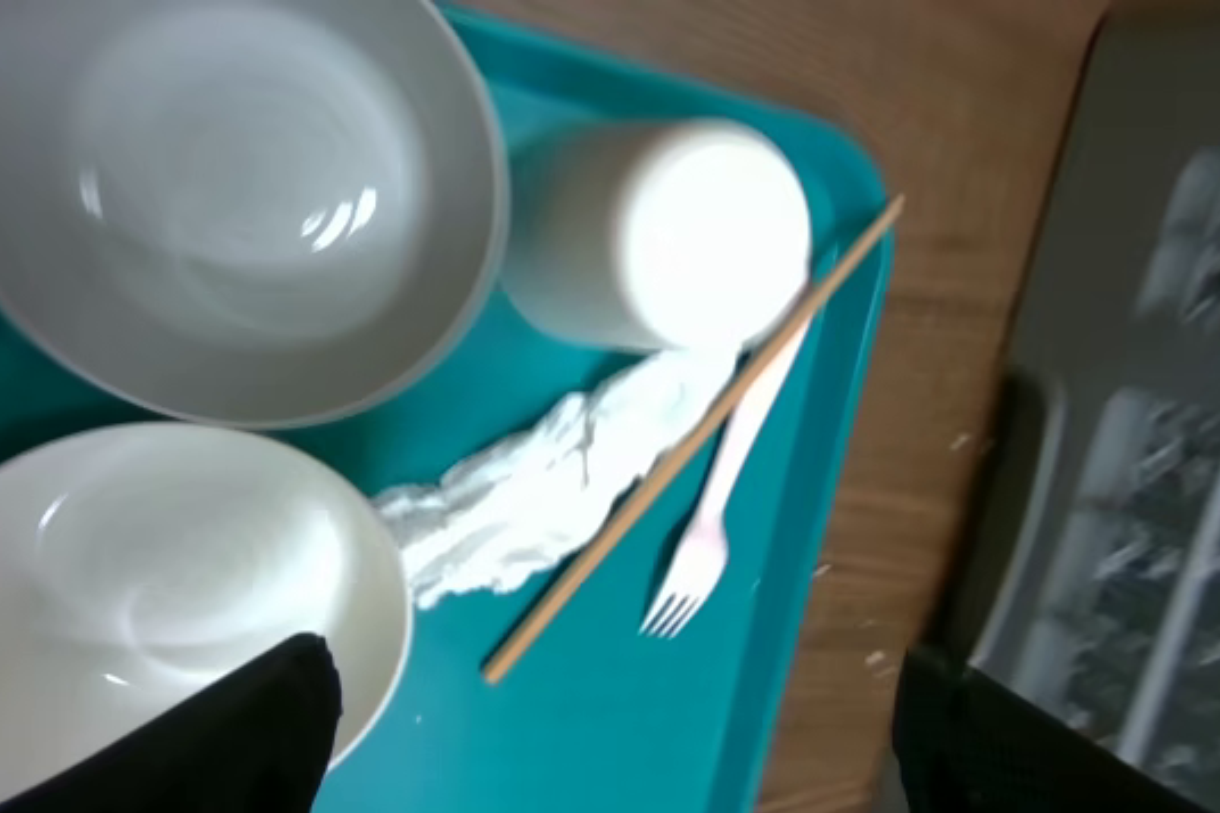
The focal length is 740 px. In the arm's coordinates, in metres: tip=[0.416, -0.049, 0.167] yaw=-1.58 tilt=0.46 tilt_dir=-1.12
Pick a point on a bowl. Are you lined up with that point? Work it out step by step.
Bowl: pixel (215, 162)
Going straight down, the gripper lands at: (411, 393)
Gap right in the image ≈ -0.050 m
Gap up in the image ≈ 0.071 m
Image right, in the arm's axes = (cos(yaw), sin(yaw)) = (cos(-1.58), sin(-1.58)) = (-0.009, -1.000)
Image up, in the arm's axes = (-sin(yaw), cos(yaw)) = (1.000, -0.009)
Move = gap right * image right + gap up * image up = -0.050 * (-0.009, -1.000) + 0.071 * (1.000, -0.009) = (0.071, 0.049) m
New position = tip + move = (0.416, -0.049) + (0.071, 0.049) = (0.487, 0.000) m
Length of the move = sqrt(0.071^2 + 0.049^2) = 0.086 m
Lined up (within 0.02 m)? 0.086 >= 0.02, so no
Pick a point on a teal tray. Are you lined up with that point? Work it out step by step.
Teal tray: pixel (620, 729)
Going straight down, the gripper lands at: (411, 393)
Gap right in the image ≈ 0.077 m
Gap up in the image ≈ -0.155 m
Image right, in the arm's axes = (cos(yaw), sin(yaw)) = (cos(-1.58), sin(-1.58)) = (-0.009, -1.000)
Image up, in the arm's axes = (-sin(yaw), cos(yaw)) = (1.000, -0.009)
Move = gap right * image right + gap up * image up = 0.077 * (-0.009, -1.000) + (-0.155) * (1.000, -0.009) = (-0.156, -0.076) m
New position = tip + move = (0.416, -0.049) + (-0.156, -0.076) = (0.260, -0.125) m
Length of the move = sqrt((-0.156)^2 + (-0.076)^2) = 0.174 m
Lined up (within 0.02 m)? 0.174 >= 0.02, so no
